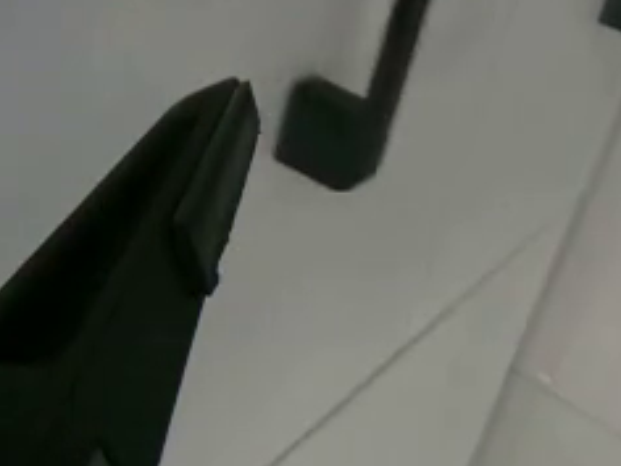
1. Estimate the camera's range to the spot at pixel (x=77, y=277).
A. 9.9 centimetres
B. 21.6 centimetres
A.
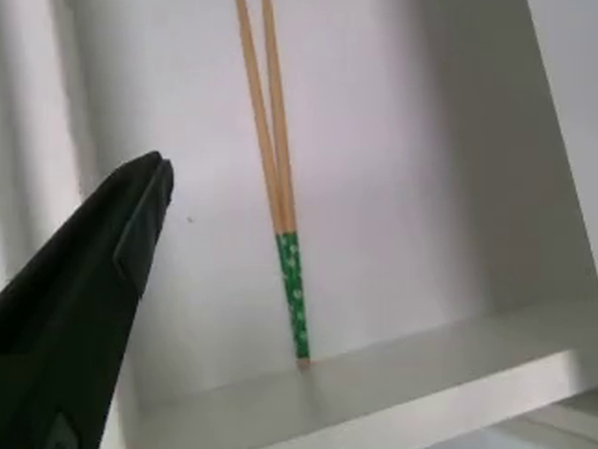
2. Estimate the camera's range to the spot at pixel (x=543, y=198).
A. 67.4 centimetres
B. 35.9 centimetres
B.
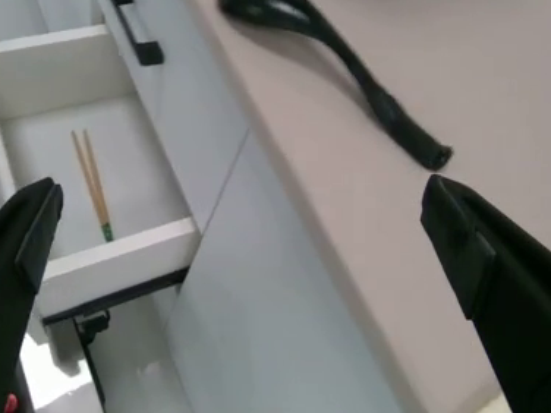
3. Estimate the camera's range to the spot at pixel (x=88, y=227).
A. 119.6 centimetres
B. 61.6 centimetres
B.
